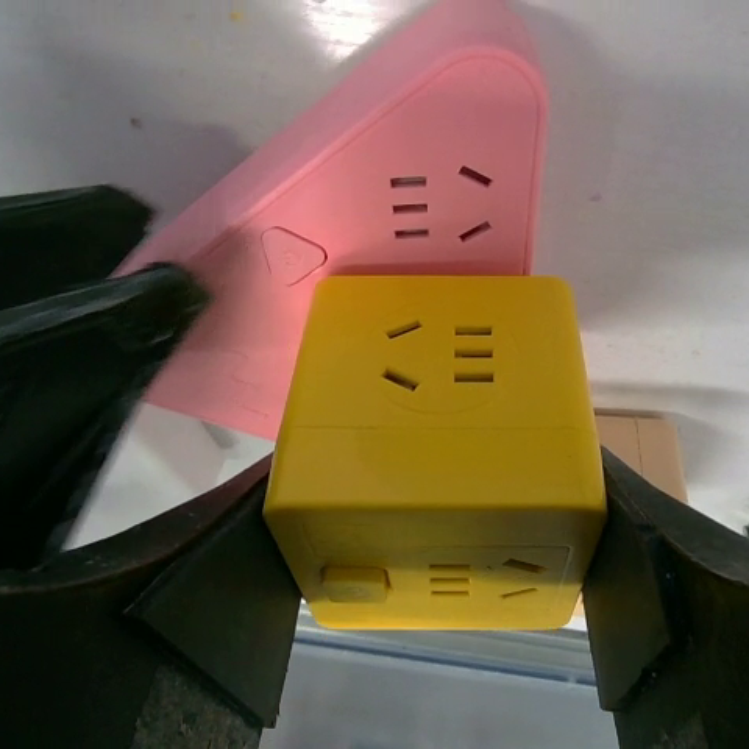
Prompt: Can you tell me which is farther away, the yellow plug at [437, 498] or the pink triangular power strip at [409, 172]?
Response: pink triangular power strip

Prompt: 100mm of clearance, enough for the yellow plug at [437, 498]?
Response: Yes.

